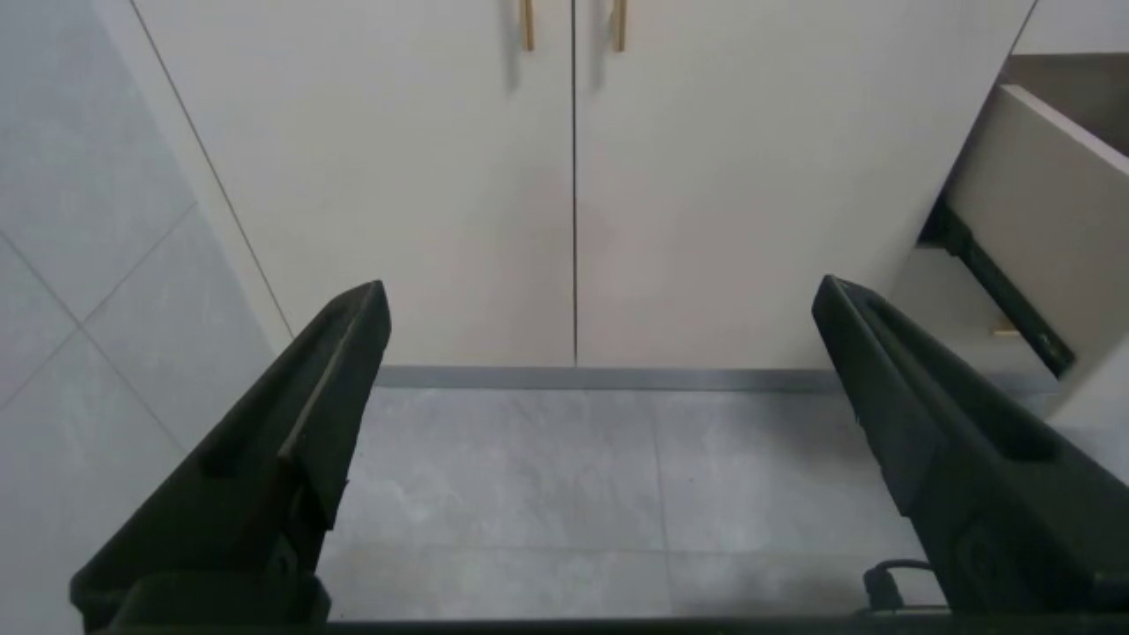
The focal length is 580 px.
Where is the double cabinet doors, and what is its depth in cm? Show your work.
Position in the image: (741, 177)
Edges: (223, 184), (941, 184)
Span in pixels = 941 - 223 = 718 px
Physical span: about 83.9 cm
Distance from the camera = focal length * physical span / span in pixels = 580 * 83.9 / 718 = 67.8 cm
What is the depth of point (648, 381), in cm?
100.4
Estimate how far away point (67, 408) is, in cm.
51.7
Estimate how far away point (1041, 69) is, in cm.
57.2
